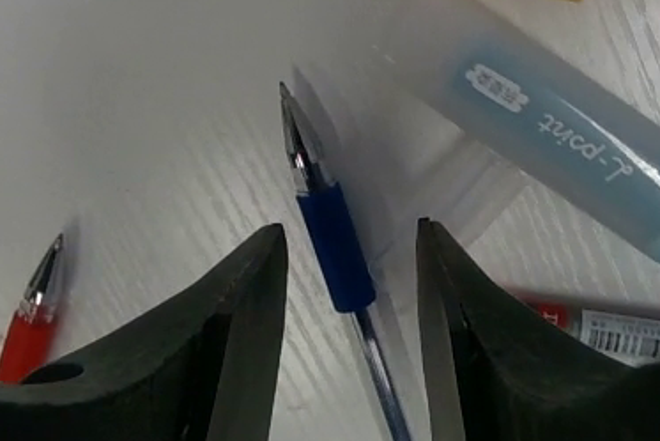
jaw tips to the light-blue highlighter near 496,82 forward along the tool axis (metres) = 0.02
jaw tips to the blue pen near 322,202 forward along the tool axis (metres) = 0.01
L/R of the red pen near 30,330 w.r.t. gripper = left
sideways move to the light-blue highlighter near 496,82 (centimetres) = 3 right
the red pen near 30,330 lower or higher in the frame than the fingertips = lower
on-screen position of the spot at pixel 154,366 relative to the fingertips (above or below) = below
